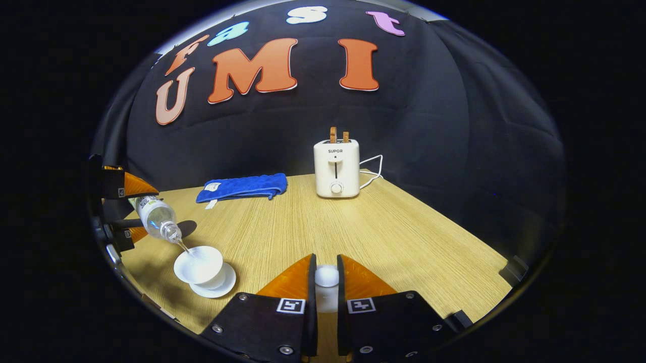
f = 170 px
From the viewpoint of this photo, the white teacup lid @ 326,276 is 0.109 m away.
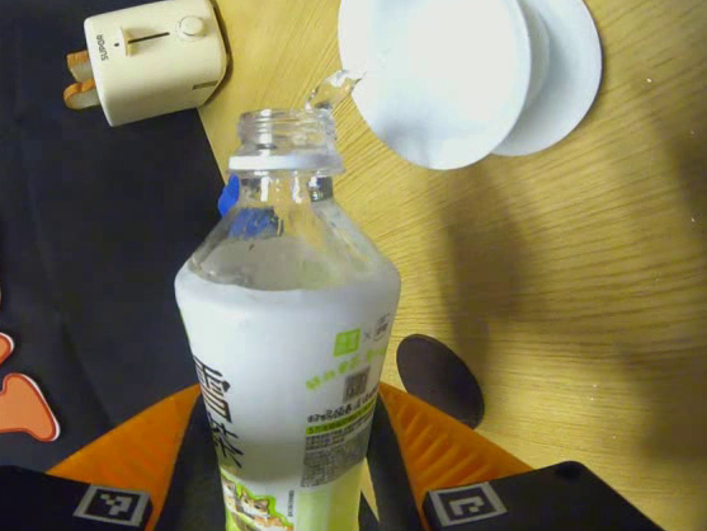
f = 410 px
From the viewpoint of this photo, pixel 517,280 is 0.224 m away.
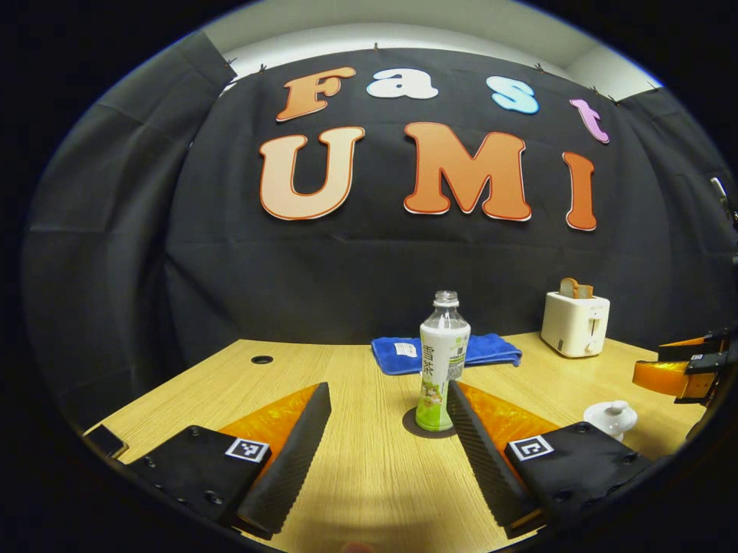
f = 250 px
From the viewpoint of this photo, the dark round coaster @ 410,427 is 0.281 m away.
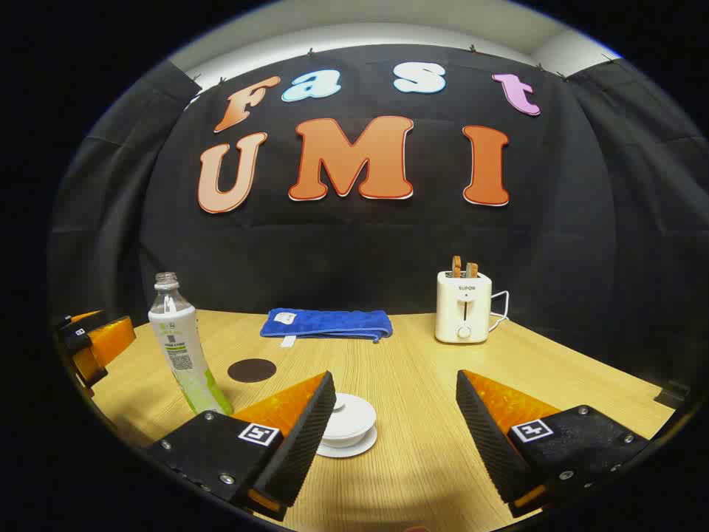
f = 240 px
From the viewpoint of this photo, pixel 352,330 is 0.540 m away.
